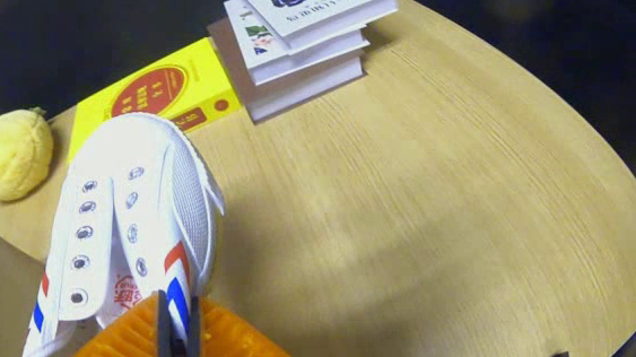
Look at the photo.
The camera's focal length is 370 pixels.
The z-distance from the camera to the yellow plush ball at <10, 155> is 0.404 metres.
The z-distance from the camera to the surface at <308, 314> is 0.283 metres.
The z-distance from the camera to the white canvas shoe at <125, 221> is 0.146 metres.
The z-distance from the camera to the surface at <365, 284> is 0.291 metres.
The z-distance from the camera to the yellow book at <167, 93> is 0.474 metres.
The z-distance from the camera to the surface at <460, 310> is 0.255 metres.
